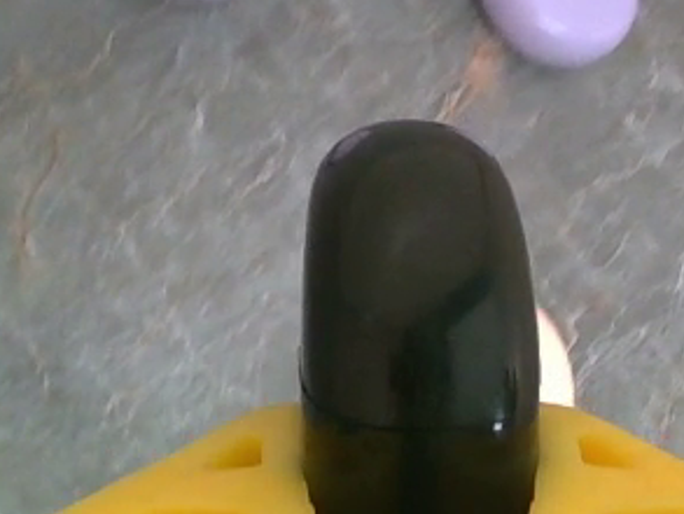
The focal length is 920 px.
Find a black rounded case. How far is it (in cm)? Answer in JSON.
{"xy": [419, 367], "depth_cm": 7.0}
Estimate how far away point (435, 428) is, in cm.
6.9
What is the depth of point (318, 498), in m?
0.073
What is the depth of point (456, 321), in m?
0.071
